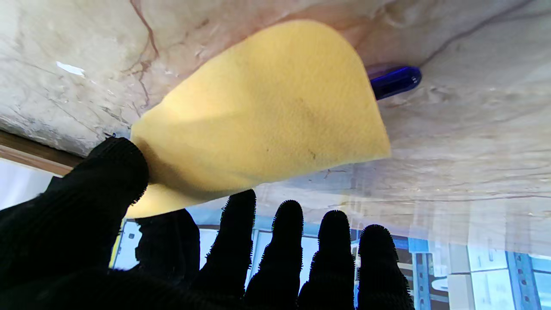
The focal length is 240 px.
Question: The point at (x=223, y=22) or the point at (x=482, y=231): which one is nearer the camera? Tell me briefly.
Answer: The point at (x=223, y=22) is in front.

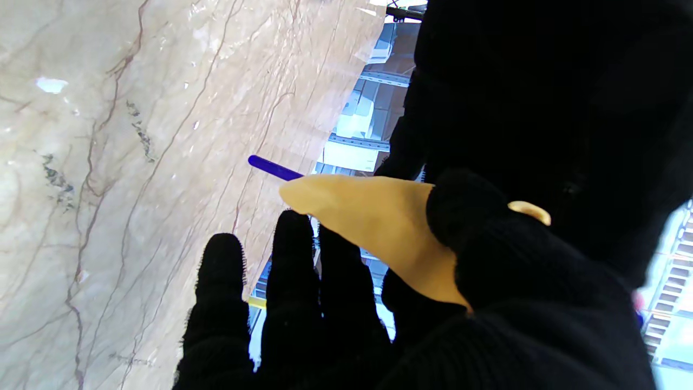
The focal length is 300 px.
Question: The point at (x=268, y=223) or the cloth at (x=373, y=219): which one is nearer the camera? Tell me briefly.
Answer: The cloth at (x=373, y=219) is in front.

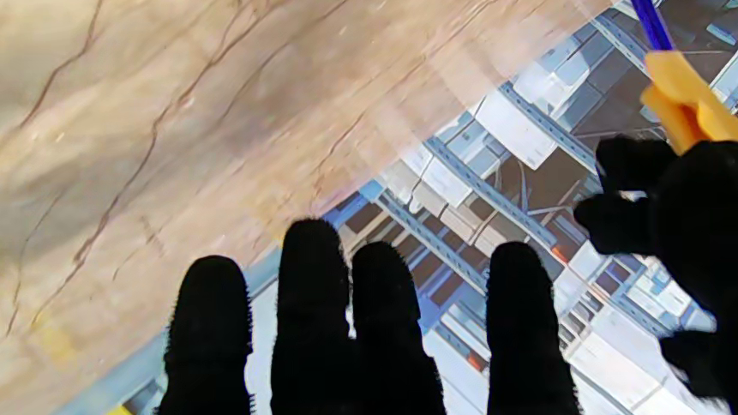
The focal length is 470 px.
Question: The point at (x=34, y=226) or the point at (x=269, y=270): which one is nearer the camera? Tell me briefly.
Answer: The point at (x=34, y=226) is in front.

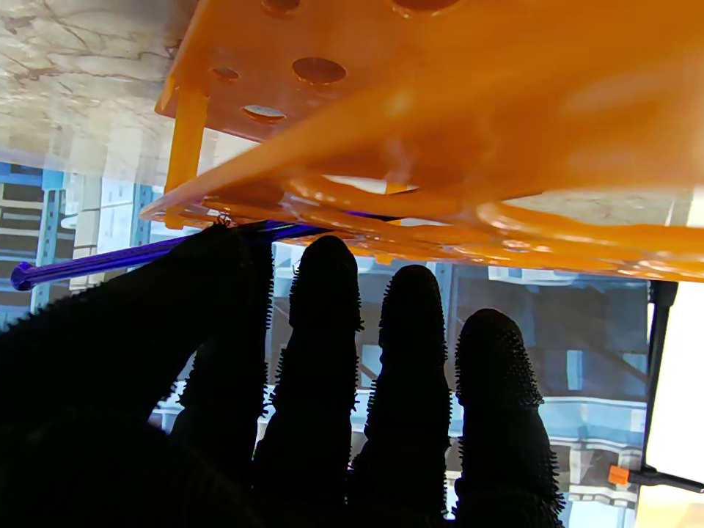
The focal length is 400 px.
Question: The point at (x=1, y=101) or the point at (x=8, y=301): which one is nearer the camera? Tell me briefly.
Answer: The point at (x=1, y=101) is in front.

